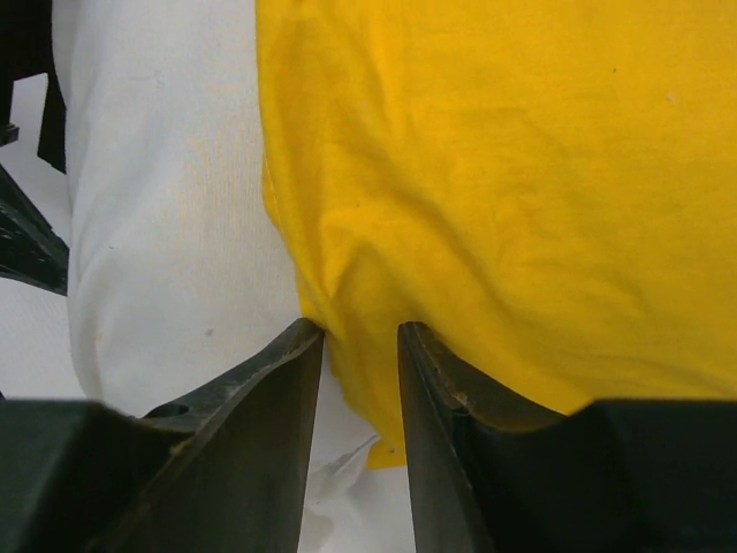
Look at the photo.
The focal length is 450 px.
### the depth at the spot at pixel <486, 81>?
[A] 13 centimetres
[B] 24 centimetres
[C] 8 centimetres
[D] 42 centimetres
A

### the depth at the spot at pixel <190, 37>?
[A] 15 centimetres
[B] 7 centimetres
[C] 3 centimetres
A

### the depth at the spot at pixel <469, 127>?
[A] 27 centimetres
[B] 14 centimetres
B

### the depth at the spot at pixel <556, 33>?
[A] 13 centimetres
[B] 19 centimetres
[C] 42 centimetres
[D] 29 centimetres
A

